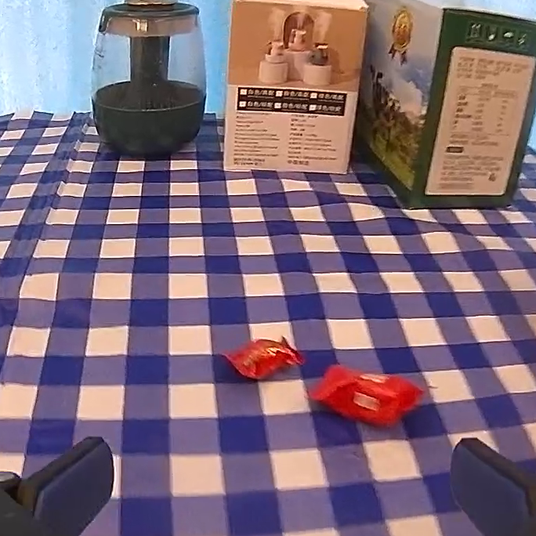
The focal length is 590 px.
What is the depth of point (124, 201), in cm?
53.0
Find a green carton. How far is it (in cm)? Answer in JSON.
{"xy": [453, 74], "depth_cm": 48.2}
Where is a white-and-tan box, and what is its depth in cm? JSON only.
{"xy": [296, 42], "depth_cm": 52.7}
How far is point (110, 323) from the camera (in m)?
0.39
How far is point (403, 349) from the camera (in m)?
0.41
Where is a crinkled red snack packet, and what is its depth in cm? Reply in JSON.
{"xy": [374, 400], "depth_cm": 33.4}
